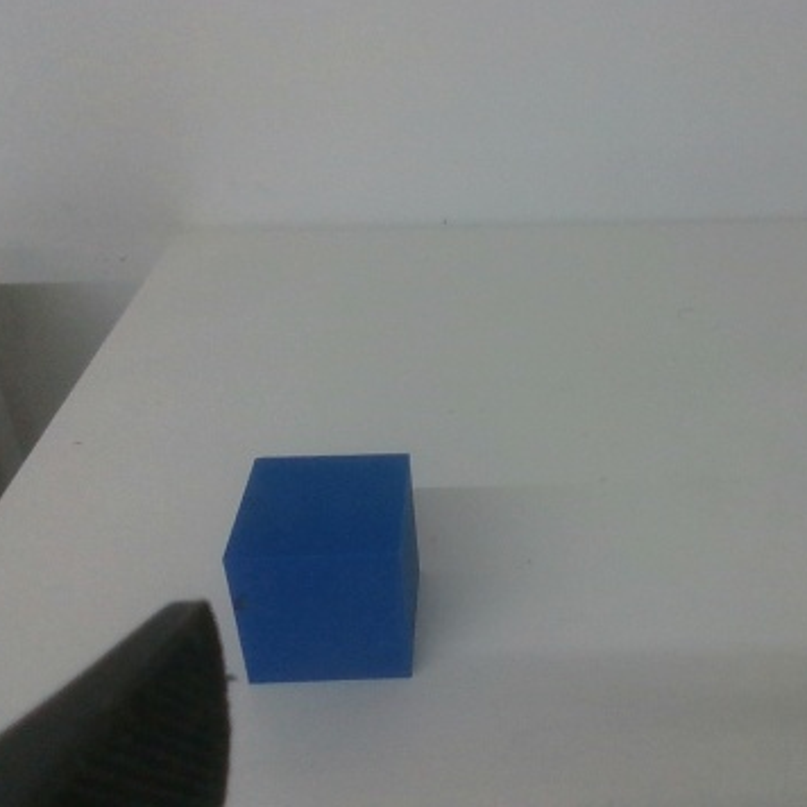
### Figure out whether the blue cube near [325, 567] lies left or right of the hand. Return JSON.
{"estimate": "left"}

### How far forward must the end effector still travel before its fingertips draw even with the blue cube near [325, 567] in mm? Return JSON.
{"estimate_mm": 162}

